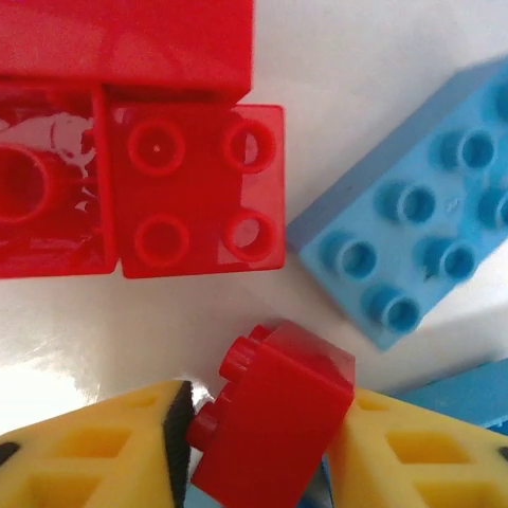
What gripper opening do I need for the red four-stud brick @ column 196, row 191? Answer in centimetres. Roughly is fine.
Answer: 3 cm
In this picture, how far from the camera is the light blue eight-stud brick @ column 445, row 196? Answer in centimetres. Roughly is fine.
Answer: 9 cm
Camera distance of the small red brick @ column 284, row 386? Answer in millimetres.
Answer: 75 mm
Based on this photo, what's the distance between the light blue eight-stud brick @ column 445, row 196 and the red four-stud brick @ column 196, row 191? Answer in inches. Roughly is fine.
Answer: 2 in
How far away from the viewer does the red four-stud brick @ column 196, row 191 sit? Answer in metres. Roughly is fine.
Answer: 0.07 m
